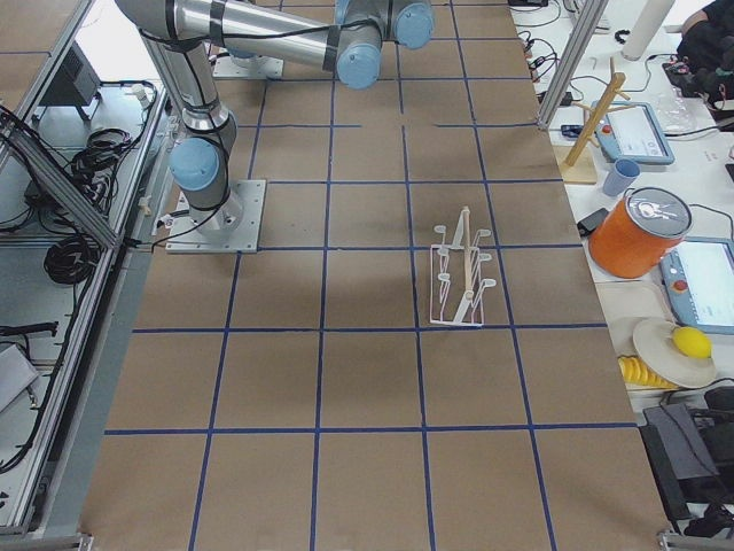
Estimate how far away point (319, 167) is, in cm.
132.8
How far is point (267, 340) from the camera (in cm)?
105.2
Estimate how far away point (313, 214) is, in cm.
124.0
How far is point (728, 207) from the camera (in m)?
1.343
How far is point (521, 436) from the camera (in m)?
0.933
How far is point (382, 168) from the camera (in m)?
1.327
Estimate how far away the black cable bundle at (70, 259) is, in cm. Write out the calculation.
True size ≈ 21.8 cm
Edges: (59, 281), (81, 237)
Size in pixels = √((81 - 59)² + (281 - 237)²) = 49 px
Focal length ≈ 420 px
Distance = focal length × true size / size in pixels = 420 × 21.8 / 49 = 186.9 cm
